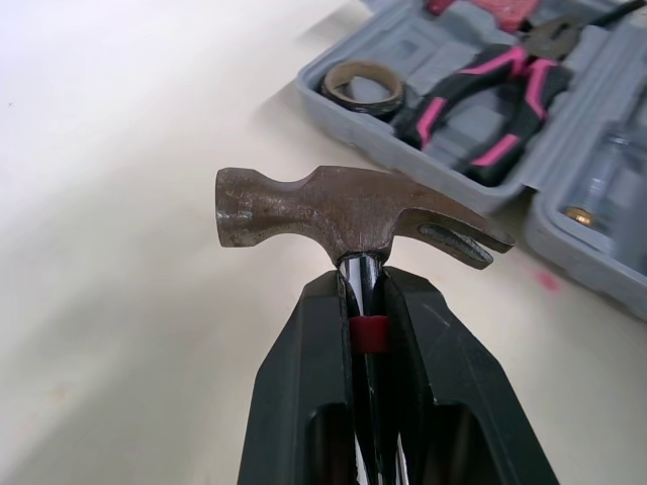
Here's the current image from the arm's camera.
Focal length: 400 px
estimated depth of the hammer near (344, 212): 10 cm.
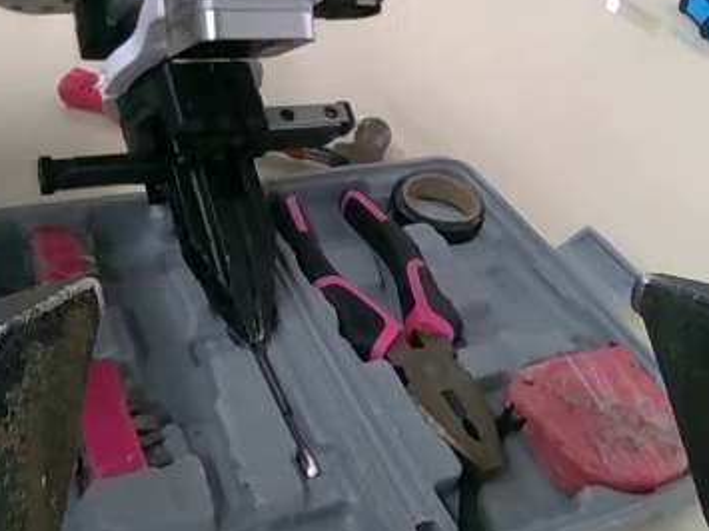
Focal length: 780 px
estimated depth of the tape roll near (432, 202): 36 cm.
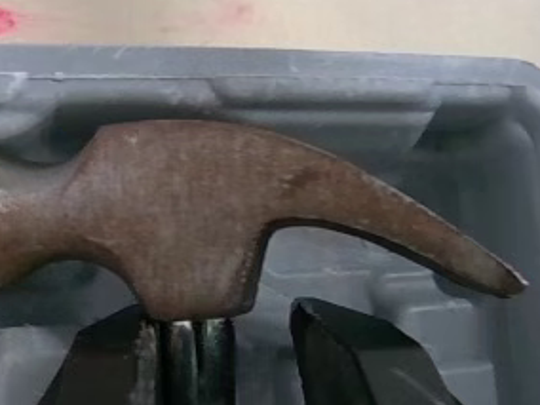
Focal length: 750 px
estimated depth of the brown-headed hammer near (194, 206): 9 cm.
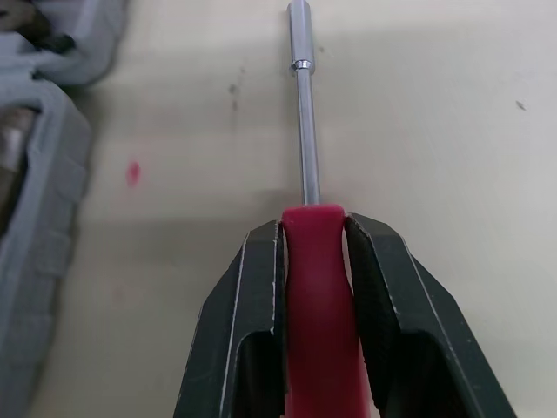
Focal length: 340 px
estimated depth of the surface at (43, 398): 10 cm.
